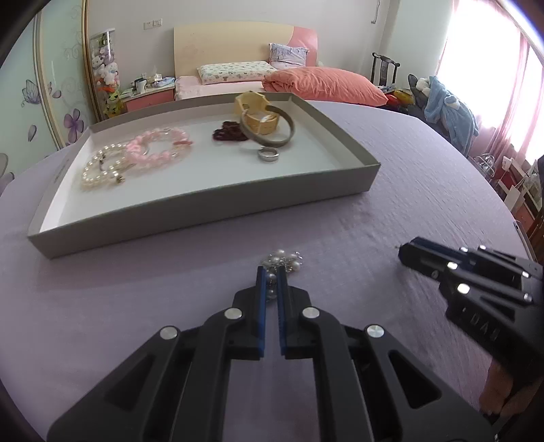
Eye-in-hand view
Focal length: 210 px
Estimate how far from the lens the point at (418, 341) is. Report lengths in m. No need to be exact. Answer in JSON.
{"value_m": 0.10}
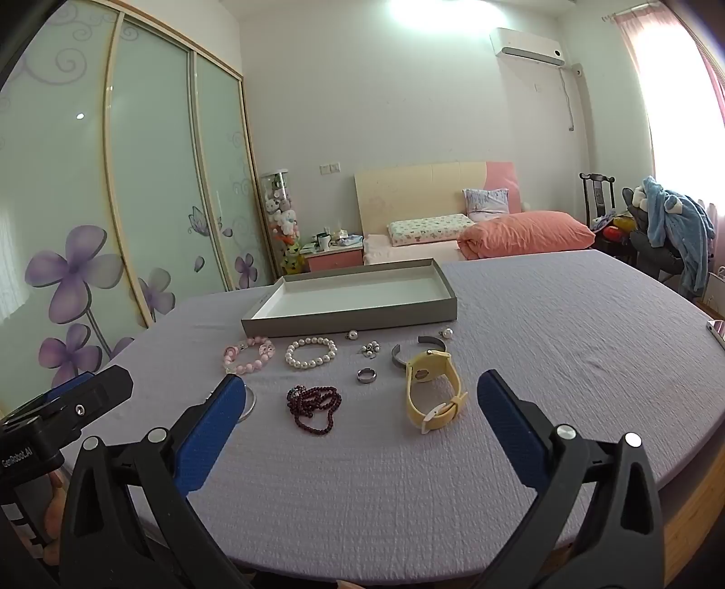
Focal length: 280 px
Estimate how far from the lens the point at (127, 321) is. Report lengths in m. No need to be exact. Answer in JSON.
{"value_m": 0.83}
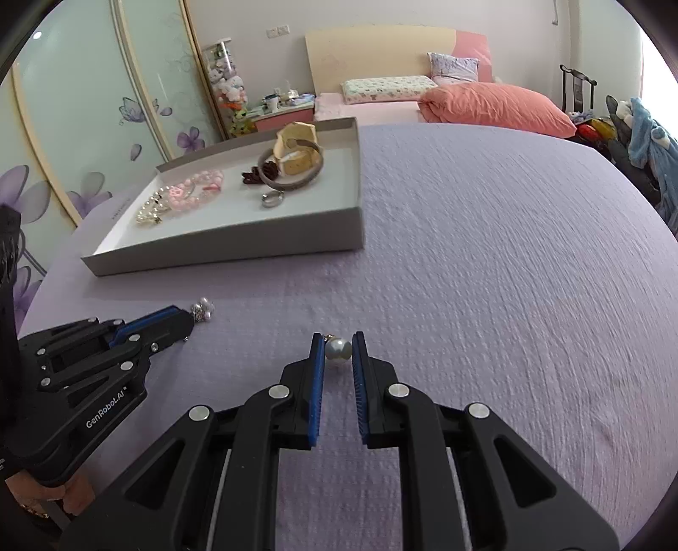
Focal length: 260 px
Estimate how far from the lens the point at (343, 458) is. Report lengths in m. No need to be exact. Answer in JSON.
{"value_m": 0.10}
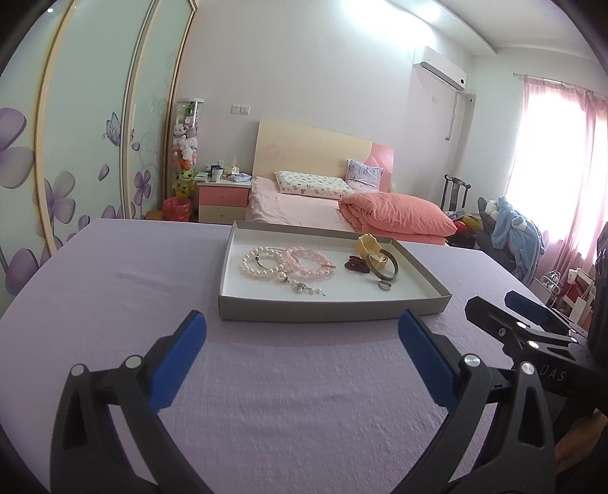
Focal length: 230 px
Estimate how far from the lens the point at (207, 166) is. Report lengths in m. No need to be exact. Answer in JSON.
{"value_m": 2.01}
